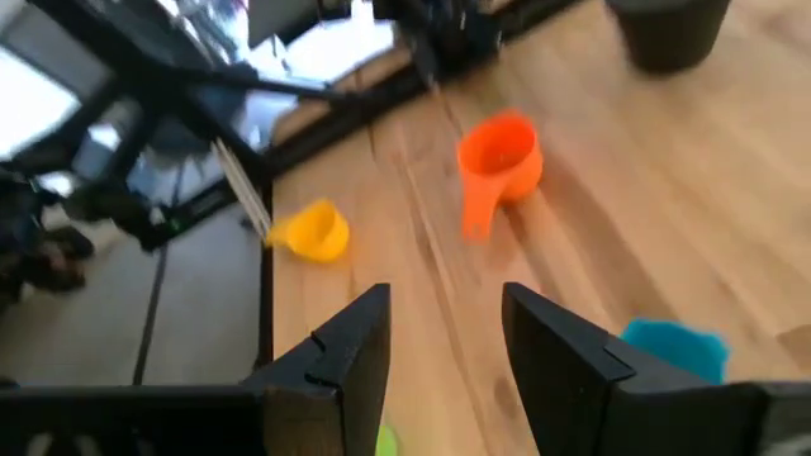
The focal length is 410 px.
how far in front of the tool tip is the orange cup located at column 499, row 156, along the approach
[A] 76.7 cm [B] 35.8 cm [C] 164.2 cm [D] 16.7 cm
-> [B] 35.8 cm
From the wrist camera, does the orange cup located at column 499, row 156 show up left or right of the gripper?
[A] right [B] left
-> [A] right
